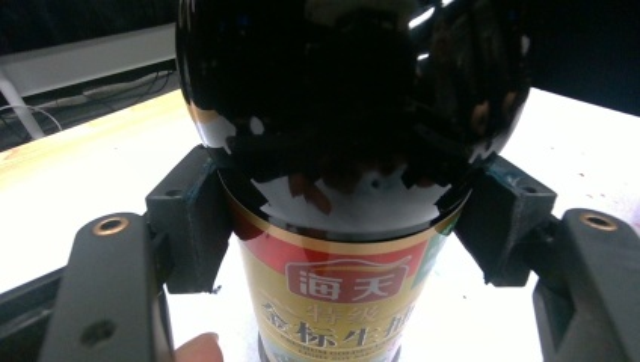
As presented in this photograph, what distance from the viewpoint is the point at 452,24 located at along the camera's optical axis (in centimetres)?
5.2

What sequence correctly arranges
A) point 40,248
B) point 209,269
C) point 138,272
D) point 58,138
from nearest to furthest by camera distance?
point 138,272 → point 209,269 → point 40,248 → point 58,138

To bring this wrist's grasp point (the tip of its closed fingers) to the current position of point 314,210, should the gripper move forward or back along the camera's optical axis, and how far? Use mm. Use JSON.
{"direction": "back", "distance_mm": 39}

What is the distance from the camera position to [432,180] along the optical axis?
0.213 ft

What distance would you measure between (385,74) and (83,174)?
32.7cm

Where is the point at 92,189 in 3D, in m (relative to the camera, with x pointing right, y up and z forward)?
(-0.195, -0.007, 0.279)

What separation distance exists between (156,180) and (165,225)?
29.0 centimetres

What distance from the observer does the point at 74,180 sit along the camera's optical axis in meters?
0.278

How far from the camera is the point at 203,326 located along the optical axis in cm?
21.9

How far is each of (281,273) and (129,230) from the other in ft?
0.121

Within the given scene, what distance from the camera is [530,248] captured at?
0.081 meters

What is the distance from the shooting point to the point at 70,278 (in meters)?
0.058

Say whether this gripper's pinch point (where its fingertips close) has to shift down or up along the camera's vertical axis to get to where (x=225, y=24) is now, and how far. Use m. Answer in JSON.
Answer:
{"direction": "up", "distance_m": 0.021}

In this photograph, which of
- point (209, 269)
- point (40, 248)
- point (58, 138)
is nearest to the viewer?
point (209, 269)

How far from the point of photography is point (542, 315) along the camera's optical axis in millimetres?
73

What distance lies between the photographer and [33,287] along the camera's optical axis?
0.065 metres

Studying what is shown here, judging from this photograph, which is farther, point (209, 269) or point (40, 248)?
point (40, 248)

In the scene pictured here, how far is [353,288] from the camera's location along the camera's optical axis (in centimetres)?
8.3

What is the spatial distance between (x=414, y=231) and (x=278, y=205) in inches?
1.22

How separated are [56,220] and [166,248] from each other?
0.221 m

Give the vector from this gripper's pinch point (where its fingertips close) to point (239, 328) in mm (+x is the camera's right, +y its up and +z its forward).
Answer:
(-62, -109, 124)

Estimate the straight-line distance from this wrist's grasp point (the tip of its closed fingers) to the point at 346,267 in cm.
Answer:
3.9

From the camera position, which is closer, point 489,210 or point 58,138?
point 489,210

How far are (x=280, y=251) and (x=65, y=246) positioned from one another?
21.7cm

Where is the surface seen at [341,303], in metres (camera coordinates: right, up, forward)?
(0.006, -0.033, 0.087)

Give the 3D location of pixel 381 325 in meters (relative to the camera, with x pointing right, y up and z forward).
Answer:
(0.018, -0.043, 0.097)
